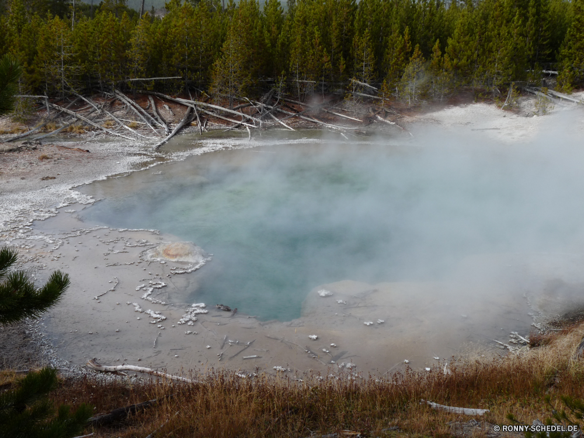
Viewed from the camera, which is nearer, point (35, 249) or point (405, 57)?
point (35, 249)

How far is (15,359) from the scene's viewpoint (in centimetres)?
524

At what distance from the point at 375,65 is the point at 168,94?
12749 mm

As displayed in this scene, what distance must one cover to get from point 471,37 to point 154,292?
22.9 metres

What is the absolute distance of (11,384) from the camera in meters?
4.31

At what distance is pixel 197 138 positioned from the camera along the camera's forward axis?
19.5 m

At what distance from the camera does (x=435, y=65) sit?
22781 millimetres

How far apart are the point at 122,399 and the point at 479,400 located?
3.46m

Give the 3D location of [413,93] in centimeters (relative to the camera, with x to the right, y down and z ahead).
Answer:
(653, -671, 2320)

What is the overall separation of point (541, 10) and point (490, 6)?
3.00m

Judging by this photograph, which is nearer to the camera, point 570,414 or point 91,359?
point 570,414

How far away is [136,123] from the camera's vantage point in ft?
66.9

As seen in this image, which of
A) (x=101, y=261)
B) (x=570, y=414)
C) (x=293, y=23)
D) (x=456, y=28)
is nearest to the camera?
(x=570, y=414)

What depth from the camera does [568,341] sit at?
5.25 m

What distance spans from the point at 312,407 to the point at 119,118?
20.2 meters

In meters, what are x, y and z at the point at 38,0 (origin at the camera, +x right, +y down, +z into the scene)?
(-21.58, -18.65, 36.91)

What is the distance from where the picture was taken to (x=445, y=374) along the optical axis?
484 cm

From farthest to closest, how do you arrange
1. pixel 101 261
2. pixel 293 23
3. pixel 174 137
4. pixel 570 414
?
pixel 293 23 → pixel 174 137 → pixel 101 261 → pixel 570 414

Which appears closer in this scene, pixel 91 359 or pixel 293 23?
pixel 91 359

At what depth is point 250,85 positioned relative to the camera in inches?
982

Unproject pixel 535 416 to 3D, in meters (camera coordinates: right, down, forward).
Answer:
(1.96, 1.58, 3.48)

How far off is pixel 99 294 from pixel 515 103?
20.4 meters

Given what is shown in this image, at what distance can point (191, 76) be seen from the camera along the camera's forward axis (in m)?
25.5
